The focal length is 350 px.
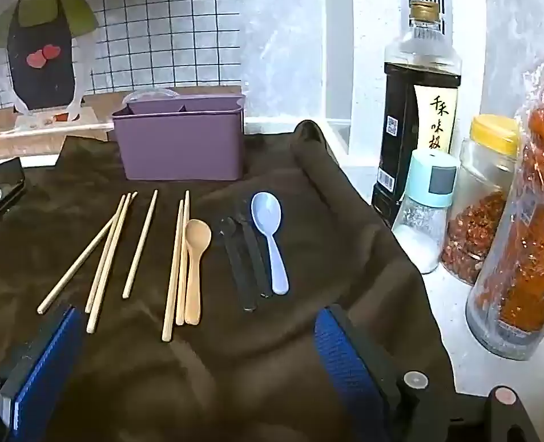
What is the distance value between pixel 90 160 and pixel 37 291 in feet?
1.075

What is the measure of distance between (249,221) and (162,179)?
17.3 centimetres

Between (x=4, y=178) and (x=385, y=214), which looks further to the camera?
(x=4, y=178)

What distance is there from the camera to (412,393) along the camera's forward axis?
0.072 metres

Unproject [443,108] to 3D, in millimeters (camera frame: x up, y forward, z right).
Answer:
(117, 337, 192)

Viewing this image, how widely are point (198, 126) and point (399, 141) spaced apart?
0.258 meters

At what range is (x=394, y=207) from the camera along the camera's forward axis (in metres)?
0.396

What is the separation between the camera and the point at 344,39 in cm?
42.9

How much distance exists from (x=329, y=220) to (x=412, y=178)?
0.120m

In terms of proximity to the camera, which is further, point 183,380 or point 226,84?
point 226,84

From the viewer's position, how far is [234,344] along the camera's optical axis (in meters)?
0.255

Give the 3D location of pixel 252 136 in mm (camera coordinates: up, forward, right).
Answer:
(152, 616, -33)

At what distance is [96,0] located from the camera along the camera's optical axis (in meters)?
0.483

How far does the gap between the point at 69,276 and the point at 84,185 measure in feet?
0.692

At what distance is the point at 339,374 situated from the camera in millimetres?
98

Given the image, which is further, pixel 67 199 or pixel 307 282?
pixel 67 199

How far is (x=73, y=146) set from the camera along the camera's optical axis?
56.3 centimetres

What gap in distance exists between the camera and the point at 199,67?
1.865 ft

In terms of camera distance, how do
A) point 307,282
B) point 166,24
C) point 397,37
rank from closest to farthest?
point 307,282
point 397,37
point 166,24

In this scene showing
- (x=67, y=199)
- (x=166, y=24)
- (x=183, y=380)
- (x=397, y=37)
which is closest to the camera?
(x=183, y=380)

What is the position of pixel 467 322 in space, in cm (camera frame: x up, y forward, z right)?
(-9.2, 28.0, 18.6)

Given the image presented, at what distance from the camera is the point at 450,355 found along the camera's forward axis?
0.835 ft

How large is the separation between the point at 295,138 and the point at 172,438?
1.481 ft
